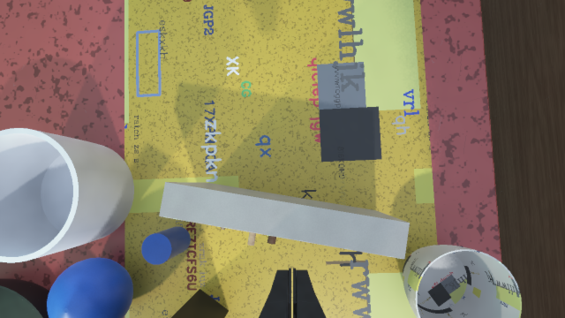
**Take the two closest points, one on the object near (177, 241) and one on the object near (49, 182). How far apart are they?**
0.04 metres

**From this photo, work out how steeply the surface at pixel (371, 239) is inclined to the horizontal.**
0 degrees

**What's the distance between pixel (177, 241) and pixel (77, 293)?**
0.08 metres

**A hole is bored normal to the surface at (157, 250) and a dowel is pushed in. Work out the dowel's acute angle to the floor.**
90 degrees

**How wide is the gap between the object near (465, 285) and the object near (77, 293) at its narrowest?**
0.24 metres

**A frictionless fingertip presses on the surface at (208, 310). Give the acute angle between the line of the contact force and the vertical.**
90 degrees

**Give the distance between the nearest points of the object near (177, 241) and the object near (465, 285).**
0.20 metres

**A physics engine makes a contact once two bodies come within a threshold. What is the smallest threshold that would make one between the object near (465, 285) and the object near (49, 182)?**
0.26 metres

